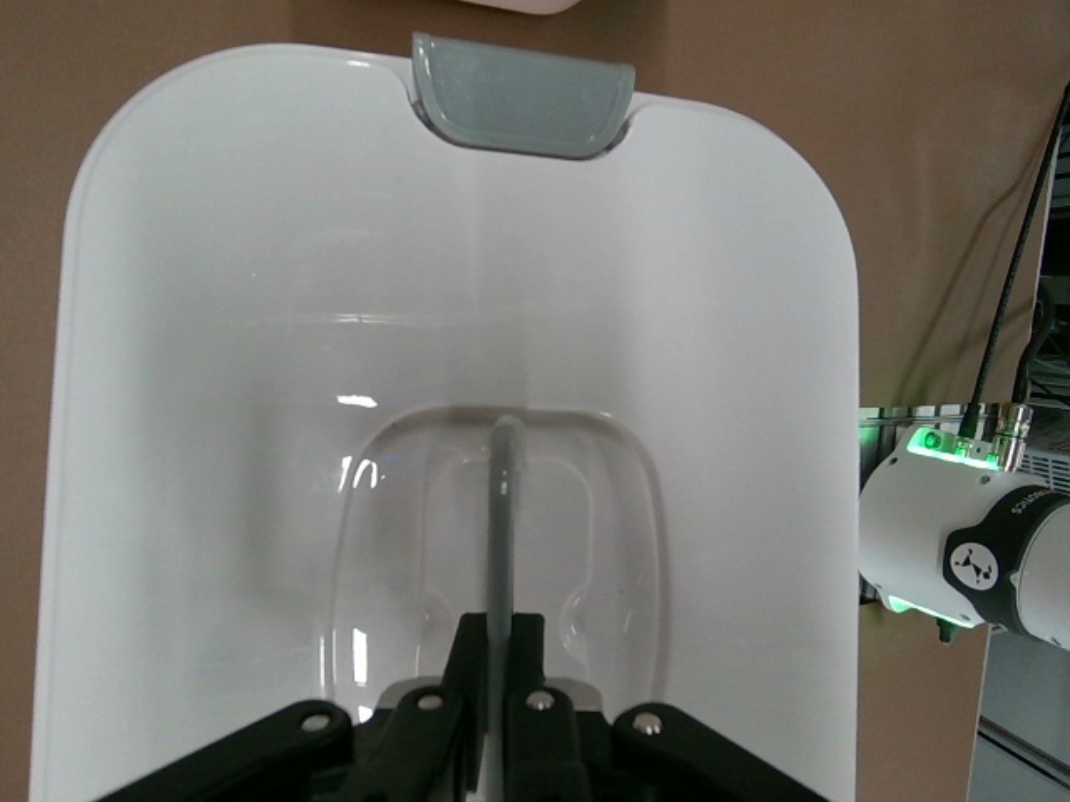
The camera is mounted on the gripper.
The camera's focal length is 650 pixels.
1. i need the depth for the grey clip
Give it in inches.
7.2
2. I need the length of the grey clip. Give it in inches.
2.4
3. Planning a pinch grasp: is the grey clip narrower than the 2 in finger gap? Return a boolean.
true
